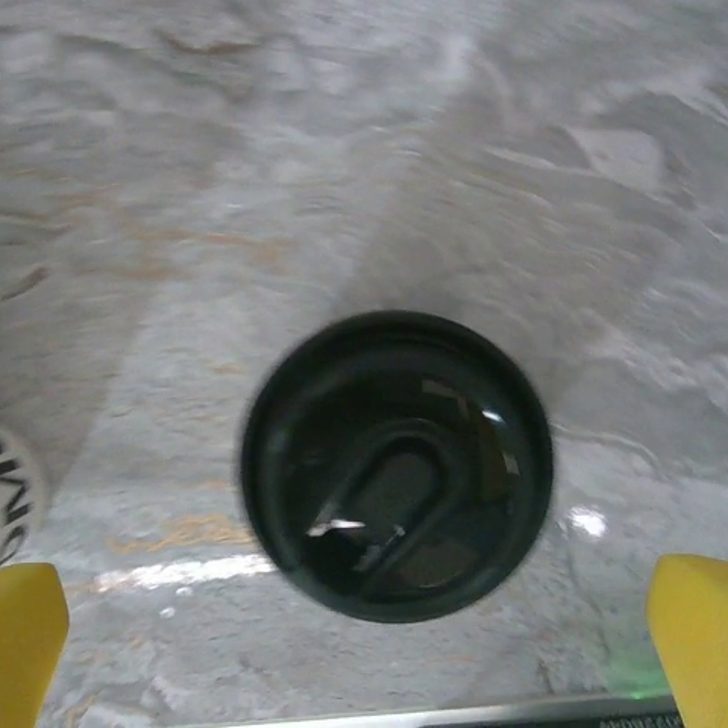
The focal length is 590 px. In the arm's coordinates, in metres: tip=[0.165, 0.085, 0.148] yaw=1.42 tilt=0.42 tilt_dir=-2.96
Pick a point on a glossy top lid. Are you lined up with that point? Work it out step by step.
Glossy top lid: pixel (398, 458)
Where the gripper would land: (389, 492)
Gap right in the image ≈ 0.003 m
Gap up in the image ≈ 0.009 m
Image right, in the arm's axes = (cos(yaw), sin(yaw)) = (cos(1.42), sin(1.42)) = (0.150, 0.989)
Image up, in the arm's axes = (-sin(yaw), cos(yaw)) = (-0.989, 0.150)
Move = gap right × image right + gap up × image up = 0.003 × (0.150, 0.989) + 0.009 × (-0.989, 0.150) = (-0.008, 0.004) m
New position = tip + move = (0.165, 0.085) + (-0.008, 0.004) = (0.157, 0.089) m
Distance to move = √((-0.008)² + 0.004²) = 0.009 m
Lined up (within 0.02 m)? 0.009 < 0.02, so yes
